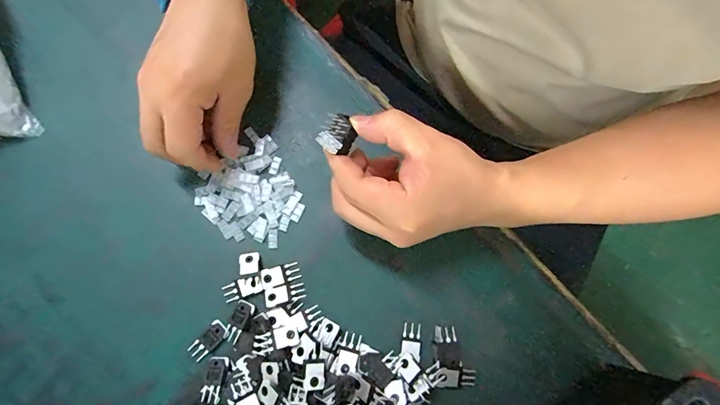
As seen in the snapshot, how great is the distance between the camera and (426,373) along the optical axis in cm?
27.7

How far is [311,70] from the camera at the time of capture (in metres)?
0.344

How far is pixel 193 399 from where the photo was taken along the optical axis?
0.282 m

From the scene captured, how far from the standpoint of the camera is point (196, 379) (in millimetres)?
285

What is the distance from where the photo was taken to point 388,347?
28.9 centimetres

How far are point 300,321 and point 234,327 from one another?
0.051 metres

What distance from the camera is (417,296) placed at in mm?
306

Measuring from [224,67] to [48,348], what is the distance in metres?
0.256

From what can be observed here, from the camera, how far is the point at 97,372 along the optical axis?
28.7cm

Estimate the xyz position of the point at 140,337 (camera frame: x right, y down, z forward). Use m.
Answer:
(-0.173, 0.107, 0.298)

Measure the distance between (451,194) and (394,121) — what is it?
0.062 m

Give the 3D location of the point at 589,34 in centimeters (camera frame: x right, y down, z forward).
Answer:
(15.5, -11.3, 25.4)

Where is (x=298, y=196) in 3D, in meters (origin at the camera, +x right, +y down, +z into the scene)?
(-0.052, -0.005, 0.317)

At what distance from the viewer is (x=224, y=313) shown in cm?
29.4

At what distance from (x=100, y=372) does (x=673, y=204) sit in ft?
1.443

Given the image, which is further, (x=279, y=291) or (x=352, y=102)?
(x=352, y=102)

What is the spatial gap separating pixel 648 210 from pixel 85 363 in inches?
17.23

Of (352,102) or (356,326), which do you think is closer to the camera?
(356,326)

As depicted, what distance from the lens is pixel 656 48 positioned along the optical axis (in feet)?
0.753

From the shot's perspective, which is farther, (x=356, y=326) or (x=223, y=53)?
(x=356, y=326)

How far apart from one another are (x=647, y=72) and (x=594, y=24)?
47mm
